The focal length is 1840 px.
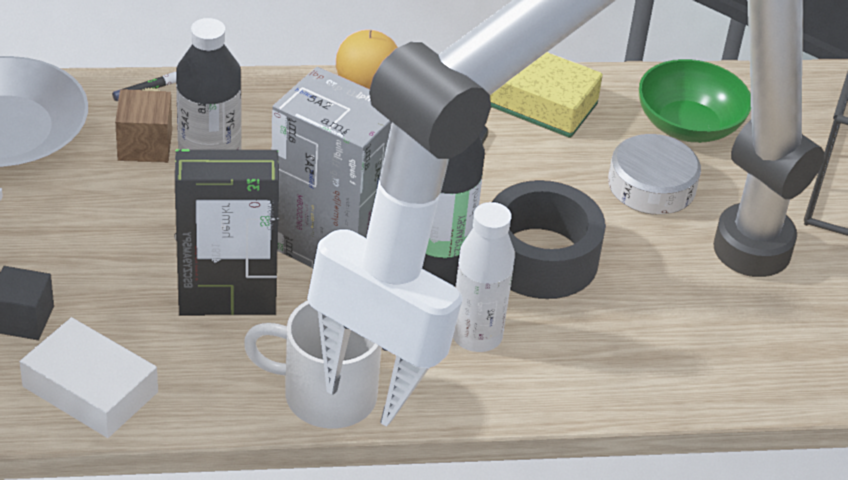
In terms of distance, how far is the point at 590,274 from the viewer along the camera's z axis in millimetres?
1658

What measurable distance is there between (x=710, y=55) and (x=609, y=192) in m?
1.568

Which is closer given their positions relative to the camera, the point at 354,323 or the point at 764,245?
the point at 354,323

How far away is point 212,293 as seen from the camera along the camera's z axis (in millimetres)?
1588

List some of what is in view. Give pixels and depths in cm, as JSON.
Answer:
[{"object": "can", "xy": [654, 174], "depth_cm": 173.2}, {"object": "sponge", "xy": [551, 94], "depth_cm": 180.1}]

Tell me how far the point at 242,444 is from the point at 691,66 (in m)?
0.650

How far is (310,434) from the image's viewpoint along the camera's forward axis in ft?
4.981

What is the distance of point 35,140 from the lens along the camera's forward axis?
175.3 centimetres

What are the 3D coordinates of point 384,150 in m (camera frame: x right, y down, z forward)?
(-0.034, -0.076, 1.571)

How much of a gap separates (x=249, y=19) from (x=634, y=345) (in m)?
1.773

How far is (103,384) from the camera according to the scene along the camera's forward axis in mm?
1499

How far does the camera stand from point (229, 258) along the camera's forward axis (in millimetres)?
1561

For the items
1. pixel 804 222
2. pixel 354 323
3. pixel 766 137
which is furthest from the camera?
pixel 804 222

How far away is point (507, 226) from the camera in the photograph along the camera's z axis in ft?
4.974

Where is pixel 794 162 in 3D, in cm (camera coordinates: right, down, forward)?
(32.1, -6.7, 159.4)

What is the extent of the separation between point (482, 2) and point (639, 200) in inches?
65.16

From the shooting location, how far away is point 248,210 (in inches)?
60.01

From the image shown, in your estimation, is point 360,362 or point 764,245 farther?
point 764,245
